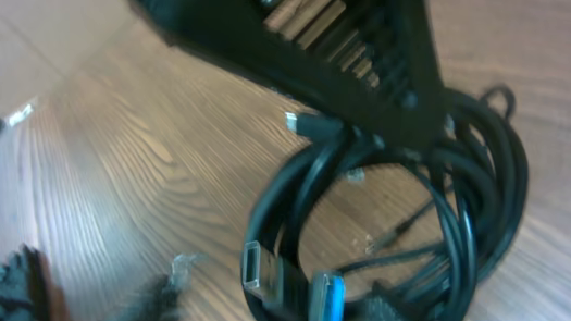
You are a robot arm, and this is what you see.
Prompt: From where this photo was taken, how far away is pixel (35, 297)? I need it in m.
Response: ~0.363 m.

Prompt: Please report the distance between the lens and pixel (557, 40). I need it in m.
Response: ~0.321 m.

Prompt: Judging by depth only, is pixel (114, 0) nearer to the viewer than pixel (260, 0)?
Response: No.

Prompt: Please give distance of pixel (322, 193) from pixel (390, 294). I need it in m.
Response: ~0.038 m.

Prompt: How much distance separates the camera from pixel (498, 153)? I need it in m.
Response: ~0.121 m.

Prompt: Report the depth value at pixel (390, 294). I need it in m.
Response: ~0.082 m.

